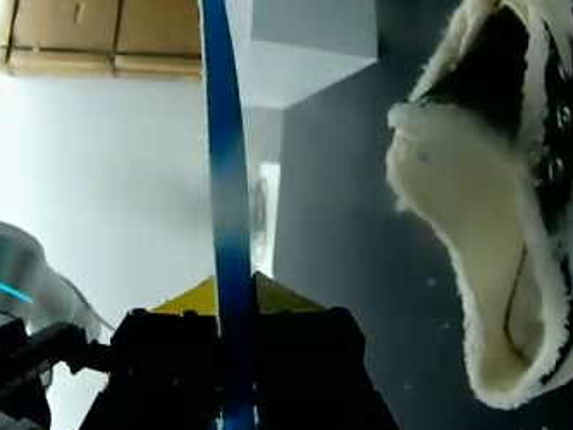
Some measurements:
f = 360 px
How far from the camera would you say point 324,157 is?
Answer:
Approximately 50.9 centimeters.
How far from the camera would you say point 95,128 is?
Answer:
Approximately 136.9 centimeters.
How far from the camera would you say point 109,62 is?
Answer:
Approximately 122.8 centimeters.
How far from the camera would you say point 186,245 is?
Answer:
Approximately 154.9 centimeters.
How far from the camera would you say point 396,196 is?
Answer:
Approximately 33.3 centimeters.
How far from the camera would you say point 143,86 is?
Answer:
Approximately 138.9 centimeters.
